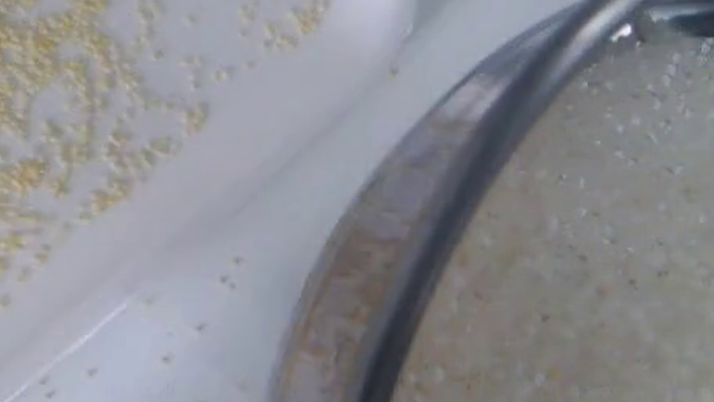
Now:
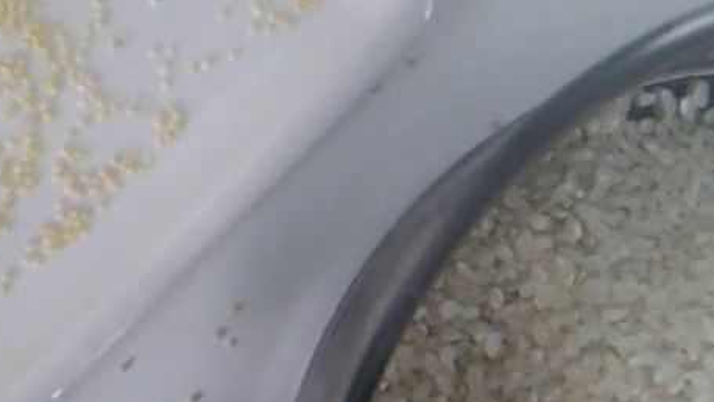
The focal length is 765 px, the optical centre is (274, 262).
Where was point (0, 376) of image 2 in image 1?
[54, 307]
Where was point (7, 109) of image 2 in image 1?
[69, 102]
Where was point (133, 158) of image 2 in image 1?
[164, 144]
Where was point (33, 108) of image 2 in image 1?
[90, 102]
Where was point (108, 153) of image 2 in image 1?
[145, 139]
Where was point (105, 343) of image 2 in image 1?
[134, 287]
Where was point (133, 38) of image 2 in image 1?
[170, 50]
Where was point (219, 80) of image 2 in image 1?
[234, 87]
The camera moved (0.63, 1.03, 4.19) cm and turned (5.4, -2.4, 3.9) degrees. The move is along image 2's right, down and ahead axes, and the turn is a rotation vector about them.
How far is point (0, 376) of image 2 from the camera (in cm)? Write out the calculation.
Match in image 1: (54, 307)
Lens distortion: small
Corrected for the turn = (54, 307) rotated by (-5.4, 2.4, -3.9) degrees = (92, 393)
Disparity in x = 92 − 0 = 92 px
Pixels from centre = 92 − 274 = -182 px
Depth = (focal length × move right − pixels from centre × move ahead) ÷ disparity = (765 × 0.63 − (-182) × 4.19) ÷ 92 = (481.95 − (-762.58)) ÷ 92 = 1244.53 ÷ 92 = 13.5 cm
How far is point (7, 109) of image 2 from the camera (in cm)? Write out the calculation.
Match in image 1: (69, 102)
Lens distortion: small
Corrected for the turn = (69, 102) rotated by (-5.4, 2.4, -3.9) degrees = (98, 190)
Disparity in x = 98 − 7 = 91 px
Pixels from centre = 98 − 274 = -176 px
Depth = (focal length × move right − pixels from centre × move ahead) ÷ disparity = (765 × 0.63 − (-176) × 4.19) ÷ 91 = (481.95 − (-737.44)) ÷ 91 = 1219.39 ÷ 91 = 13.4 cm
